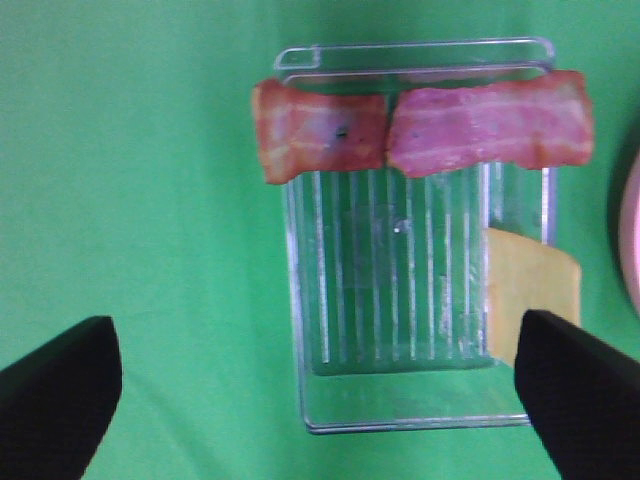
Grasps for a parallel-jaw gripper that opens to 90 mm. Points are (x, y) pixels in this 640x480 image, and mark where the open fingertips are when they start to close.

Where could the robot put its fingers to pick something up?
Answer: [[236, 132], [315, 129]]

